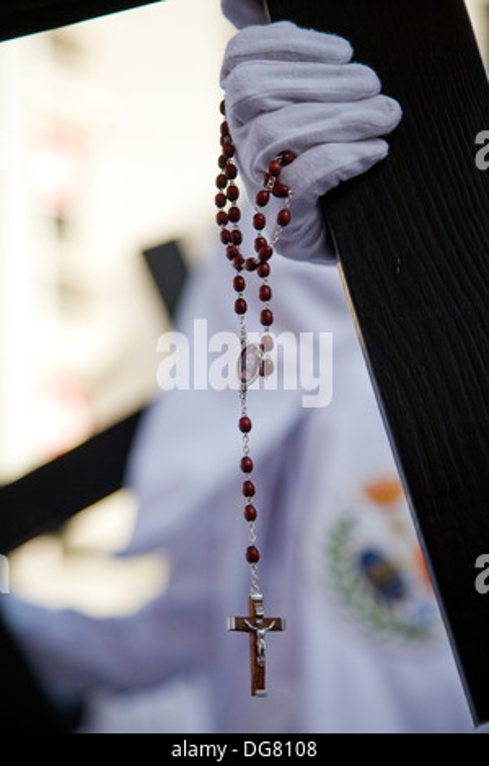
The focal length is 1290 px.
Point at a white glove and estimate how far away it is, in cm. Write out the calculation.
Location: (303, 121)
Endpoints: (282, 22), (333, 259)
Apparent size = √((333 - 282)² + (259 - 22)²) = 242 px
Real size ≈ 9.3 cm
Distance from the camera = focal length · real size / apparent size = 1290 · 9.3 / 242 = 49.6 cm
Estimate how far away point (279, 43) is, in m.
0.49
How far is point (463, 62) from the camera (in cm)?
49.8
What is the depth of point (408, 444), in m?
0.46
